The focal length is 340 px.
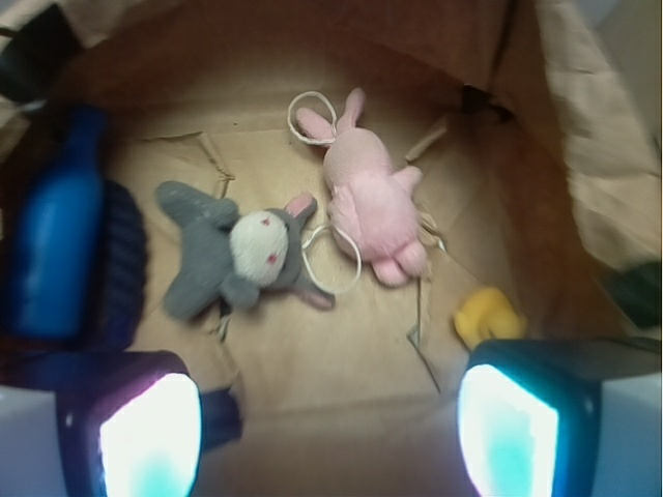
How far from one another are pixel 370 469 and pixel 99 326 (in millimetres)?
148

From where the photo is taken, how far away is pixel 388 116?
199mm

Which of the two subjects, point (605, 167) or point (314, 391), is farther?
point (314, 391)

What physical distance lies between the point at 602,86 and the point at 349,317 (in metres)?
0.140

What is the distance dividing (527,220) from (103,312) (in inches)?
8.70

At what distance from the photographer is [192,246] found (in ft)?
0.485

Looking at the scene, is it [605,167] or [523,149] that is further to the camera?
[523,149]

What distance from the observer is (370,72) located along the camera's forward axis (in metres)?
0.188

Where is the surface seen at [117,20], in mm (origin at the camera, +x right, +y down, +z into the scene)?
(-75, -88, 120)

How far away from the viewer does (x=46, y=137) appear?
0.448 feet

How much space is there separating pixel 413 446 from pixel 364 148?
15.3cm

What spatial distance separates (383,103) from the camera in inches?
7.83

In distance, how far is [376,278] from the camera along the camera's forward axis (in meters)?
0.184

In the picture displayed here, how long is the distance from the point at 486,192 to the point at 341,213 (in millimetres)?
92

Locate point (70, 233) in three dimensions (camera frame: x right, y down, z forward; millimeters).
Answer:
(-102, -8, 137)

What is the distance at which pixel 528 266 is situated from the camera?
0.592 ft

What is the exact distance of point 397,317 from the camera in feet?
0.596

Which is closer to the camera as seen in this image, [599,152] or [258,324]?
[599,152]

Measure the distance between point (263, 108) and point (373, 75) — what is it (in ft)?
0.214

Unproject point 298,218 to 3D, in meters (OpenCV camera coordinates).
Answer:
(-0.008, -0.018, 0.177)

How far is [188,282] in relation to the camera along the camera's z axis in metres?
0.147
